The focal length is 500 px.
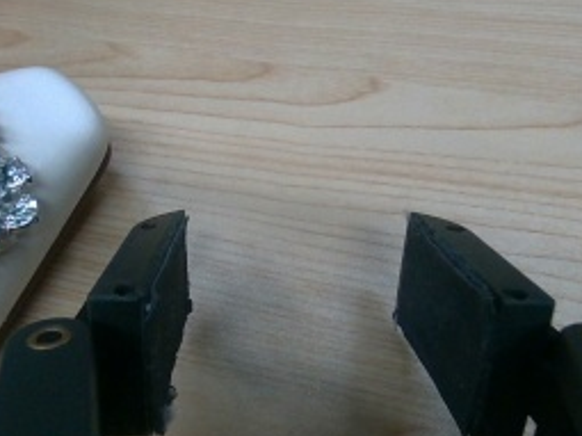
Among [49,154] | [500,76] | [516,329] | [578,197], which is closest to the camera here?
[516,329]

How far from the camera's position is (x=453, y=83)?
0.155m

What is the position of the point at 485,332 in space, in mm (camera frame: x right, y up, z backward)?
(26, -16, -70)

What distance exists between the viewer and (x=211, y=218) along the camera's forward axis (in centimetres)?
12.8

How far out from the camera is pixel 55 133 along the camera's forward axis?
0.103 meters

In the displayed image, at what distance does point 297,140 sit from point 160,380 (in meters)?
0.086

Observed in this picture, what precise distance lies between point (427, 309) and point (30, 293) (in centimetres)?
9.1

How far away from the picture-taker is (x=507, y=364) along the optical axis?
70 mm

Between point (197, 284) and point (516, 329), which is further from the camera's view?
point (197, 284)

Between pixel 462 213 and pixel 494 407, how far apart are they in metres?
0.068

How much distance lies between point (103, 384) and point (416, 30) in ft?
0.482

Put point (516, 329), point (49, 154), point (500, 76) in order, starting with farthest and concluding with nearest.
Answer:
point (500, 76)
point (49, 154)
point (516, 329)

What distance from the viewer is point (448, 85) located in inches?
6.10

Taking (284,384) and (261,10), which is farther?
(261,10)

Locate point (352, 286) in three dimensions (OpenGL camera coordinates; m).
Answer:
(0.014, -0.016, -0.120)

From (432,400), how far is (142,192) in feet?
0.284

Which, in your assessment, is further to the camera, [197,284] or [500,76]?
[500,76]

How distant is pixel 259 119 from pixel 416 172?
0.047 meters

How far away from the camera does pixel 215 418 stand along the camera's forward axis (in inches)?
4.05

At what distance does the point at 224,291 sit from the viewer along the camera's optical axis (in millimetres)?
118

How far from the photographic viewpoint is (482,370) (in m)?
0.071

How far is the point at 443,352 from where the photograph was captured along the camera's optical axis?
3.18 inches

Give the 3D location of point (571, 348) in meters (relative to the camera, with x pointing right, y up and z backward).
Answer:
(0.035, -0.016, -0.065)
